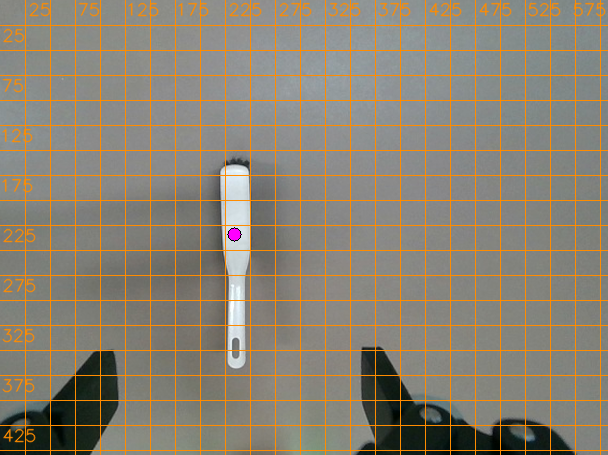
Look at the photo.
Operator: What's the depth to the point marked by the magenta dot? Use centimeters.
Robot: 55.6
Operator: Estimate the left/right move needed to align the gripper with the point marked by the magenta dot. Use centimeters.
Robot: 2.8 to the left
